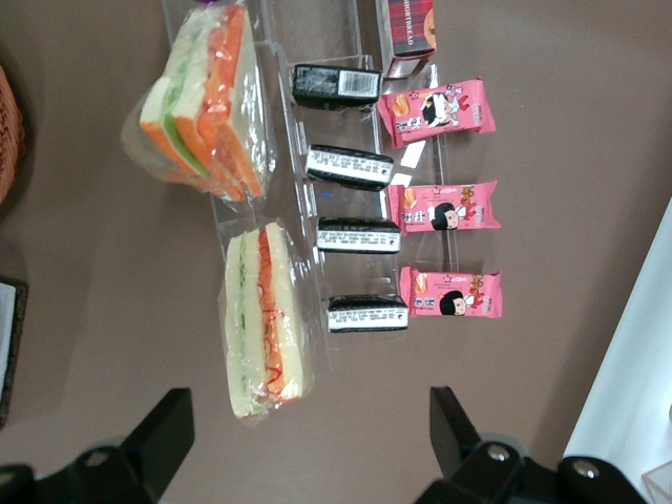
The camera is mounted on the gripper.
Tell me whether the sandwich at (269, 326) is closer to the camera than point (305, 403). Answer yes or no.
Yes
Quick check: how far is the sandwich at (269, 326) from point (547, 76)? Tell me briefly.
Measured in 3D, the distance from the sandwich at (269, 326) to point (547, 76) is 44.3 centimetres.
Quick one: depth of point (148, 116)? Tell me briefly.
Point (148, 116) is at a depth of 22.4 centimetres.
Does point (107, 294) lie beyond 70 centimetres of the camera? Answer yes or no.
No
